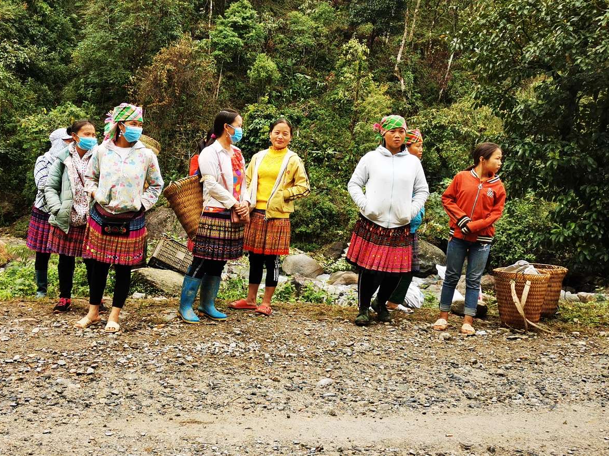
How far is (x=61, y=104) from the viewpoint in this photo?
19.1 meters

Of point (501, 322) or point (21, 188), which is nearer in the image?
point (501, 322)

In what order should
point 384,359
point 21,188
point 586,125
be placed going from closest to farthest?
point 384,359, point 586,125, point 21,188

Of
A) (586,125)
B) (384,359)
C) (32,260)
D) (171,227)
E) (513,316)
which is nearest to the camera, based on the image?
(384,359)

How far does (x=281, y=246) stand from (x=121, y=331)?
1.55 m

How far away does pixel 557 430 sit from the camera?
3703mm

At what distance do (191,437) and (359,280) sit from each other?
8.87 ft

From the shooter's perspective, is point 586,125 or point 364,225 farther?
point 586,125

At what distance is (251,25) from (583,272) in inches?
532

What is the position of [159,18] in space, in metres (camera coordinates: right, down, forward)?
(-4.64, -6.72, 18.93)

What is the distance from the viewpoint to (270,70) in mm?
19490

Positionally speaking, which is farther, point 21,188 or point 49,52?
point 49,52

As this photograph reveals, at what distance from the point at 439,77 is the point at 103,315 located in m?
19.0

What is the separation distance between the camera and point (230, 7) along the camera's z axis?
20.8m

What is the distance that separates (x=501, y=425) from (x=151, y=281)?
5.33 m

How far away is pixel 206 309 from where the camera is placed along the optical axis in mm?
5371

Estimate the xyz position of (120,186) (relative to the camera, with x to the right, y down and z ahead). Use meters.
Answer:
(-1.41, -0.32, 4.49)

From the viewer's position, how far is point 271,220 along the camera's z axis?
535cm

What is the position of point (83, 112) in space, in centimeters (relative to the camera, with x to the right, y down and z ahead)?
(-663, -349, 1754)

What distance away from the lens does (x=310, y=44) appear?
2199 cm

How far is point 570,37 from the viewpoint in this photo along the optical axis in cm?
775

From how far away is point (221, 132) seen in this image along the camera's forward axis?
504cm

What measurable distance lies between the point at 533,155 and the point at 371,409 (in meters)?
5.56
